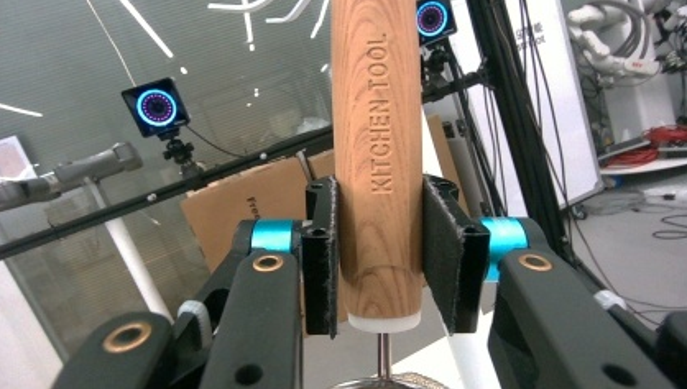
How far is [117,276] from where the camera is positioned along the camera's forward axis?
256.4 centimetres

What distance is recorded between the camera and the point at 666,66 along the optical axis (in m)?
2.26

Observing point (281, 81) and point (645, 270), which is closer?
point (645, 270)

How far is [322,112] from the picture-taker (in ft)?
8.47

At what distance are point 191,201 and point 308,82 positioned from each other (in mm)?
1188

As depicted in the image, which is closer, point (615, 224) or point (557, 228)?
point (557, 228)

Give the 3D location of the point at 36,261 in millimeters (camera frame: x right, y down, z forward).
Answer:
(-2137, 470, 2462)

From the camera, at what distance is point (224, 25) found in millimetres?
2372

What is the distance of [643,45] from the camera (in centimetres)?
224.5

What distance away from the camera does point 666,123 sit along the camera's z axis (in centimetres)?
234.8

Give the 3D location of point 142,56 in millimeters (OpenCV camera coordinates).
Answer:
(-1315, -903, 2308)

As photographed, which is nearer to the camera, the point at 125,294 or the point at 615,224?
the point at 615,224

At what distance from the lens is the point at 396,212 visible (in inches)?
3.66

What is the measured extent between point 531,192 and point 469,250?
4.100ft

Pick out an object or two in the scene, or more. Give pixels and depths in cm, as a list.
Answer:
- handle (380, 120): 9.2 cm

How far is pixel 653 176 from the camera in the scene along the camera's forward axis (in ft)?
7.54

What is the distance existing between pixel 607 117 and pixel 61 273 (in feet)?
13.11

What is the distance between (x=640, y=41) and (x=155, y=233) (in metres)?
3.39
